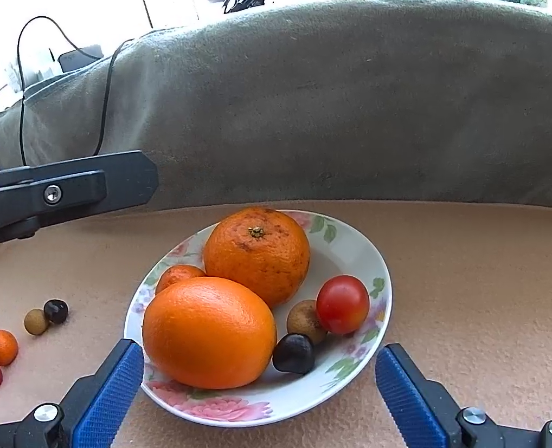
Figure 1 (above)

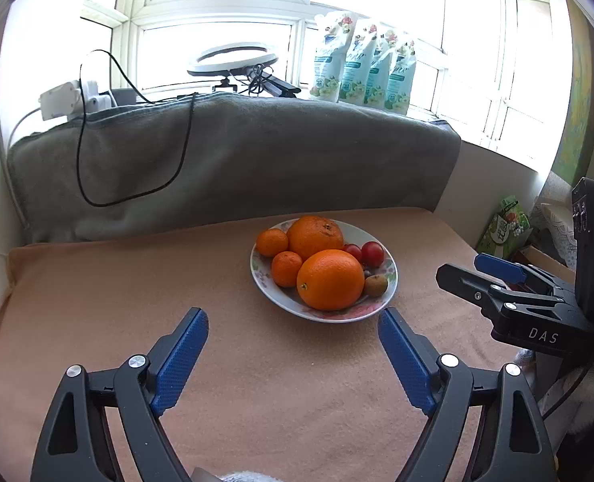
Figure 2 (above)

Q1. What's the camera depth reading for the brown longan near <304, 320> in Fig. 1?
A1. Somewhere near 18.9 centimetres.

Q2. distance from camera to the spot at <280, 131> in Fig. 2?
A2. 29.5 centimetres from the camera.

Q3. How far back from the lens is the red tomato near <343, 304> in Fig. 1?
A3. Around 17.3 centimetres.

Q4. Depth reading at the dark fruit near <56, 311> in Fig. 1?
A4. About 25.7 centimetres.

